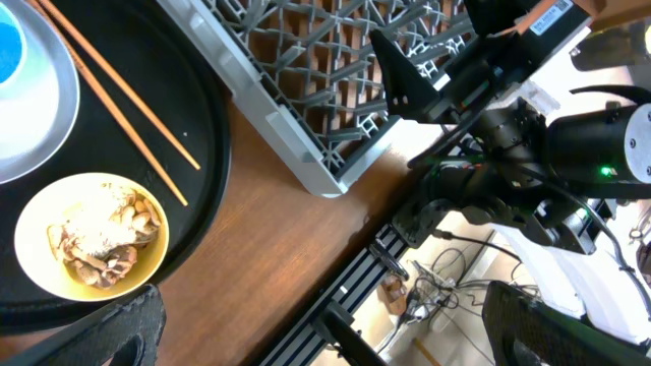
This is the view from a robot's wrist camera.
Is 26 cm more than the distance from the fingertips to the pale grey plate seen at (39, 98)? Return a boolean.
False
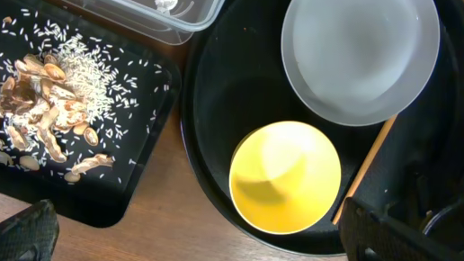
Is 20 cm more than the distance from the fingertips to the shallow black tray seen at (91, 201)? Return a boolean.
False
